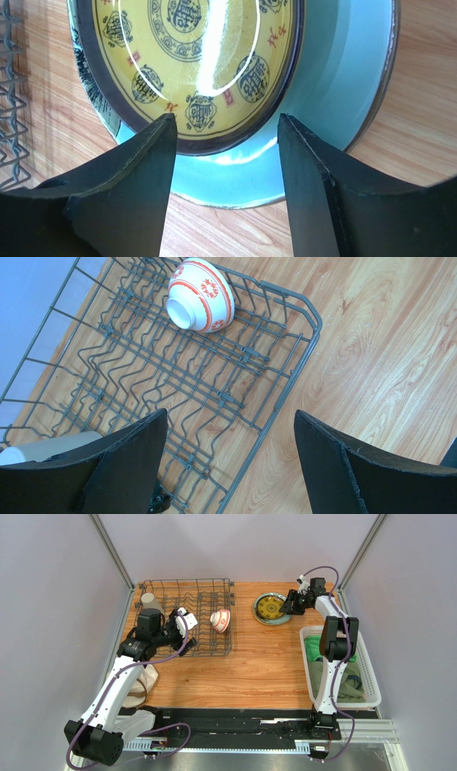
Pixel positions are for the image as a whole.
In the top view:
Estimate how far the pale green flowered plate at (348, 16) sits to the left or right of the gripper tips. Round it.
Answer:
About 5 centimetres right.
